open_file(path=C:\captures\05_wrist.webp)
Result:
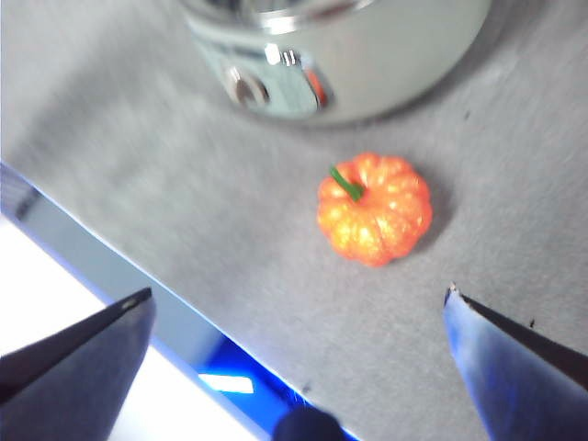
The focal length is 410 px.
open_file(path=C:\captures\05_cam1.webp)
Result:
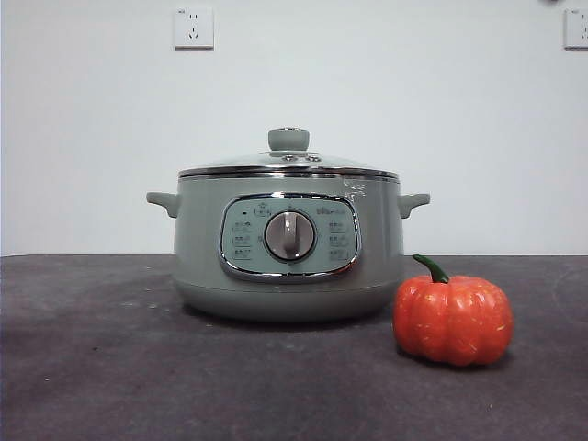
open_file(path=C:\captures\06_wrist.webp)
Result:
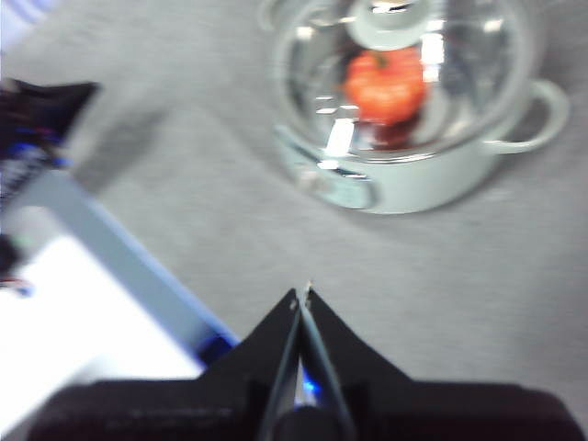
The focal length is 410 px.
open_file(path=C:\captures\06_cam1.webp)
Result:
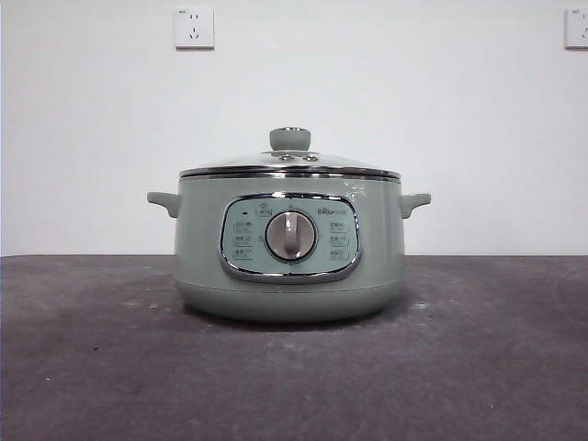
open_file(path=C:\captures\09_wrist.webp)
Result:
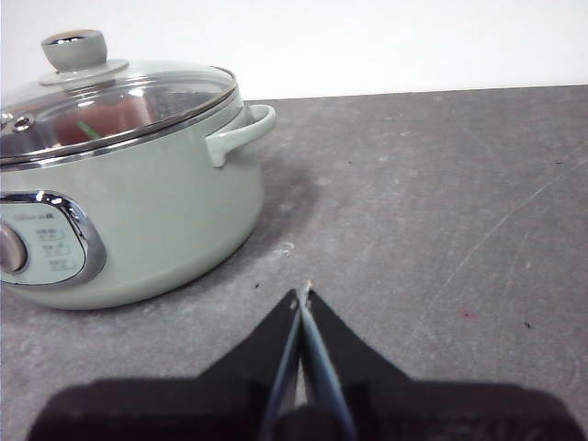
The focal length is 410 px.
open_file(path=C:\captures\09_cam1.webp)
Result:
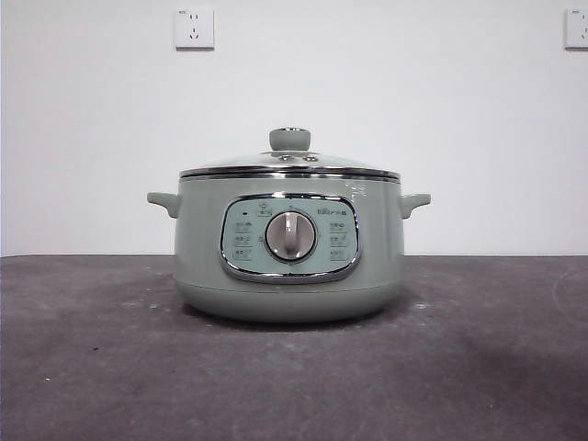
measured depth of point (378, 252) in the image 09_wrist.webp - 358 mm
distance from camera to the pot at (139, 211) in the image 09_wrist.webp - 283 mm
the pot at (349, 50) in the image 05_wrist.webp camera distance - 265 mm
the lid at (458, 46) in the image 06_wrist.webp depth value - 444 mm
